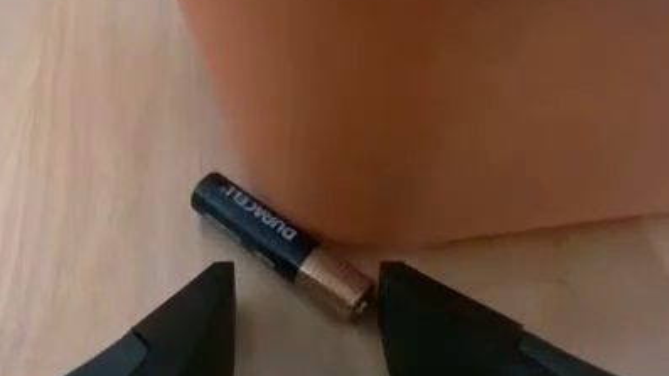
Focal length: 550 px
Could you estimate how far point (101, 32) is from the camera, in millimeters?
157mm.

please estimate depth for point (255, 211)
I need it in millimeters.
112mm.

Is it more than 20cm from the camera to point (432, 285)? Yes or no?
No.

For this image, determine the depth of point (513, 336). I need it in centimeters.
7.7cm.

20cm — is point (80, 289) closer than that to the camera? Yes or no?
Yes.

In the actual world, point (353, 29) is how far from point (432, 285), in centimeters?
4.9cm.

